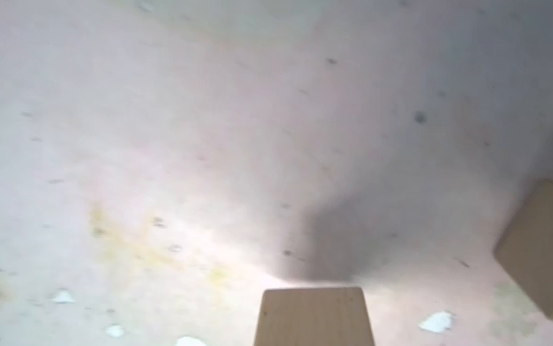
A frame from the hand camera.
Less than 200mm from the camera: is that where the spot at pixel (415,131) is?
Yes.
Depth-wise, the spot at pixel (287,118) or the spot at pixel (3,221): which comes first?
The spot at pixel (287,118).
The spot at pixel (104,344) or the spot at pixel (317,137), farther from camera?
The spot at pixel (104,344).
How far away from the viewer does the spot at pixel (248,135) sit?
103mm.
how far is it the spot at pixel (3,221) to the spot at pixel (429,260)
156mm.
What's the camera depth reading for the spot at pixel (429,260)?
107mm.
How far do you reckon the spot at pixel (248,135) is from the spot at pixel (104,344)?
106mm.
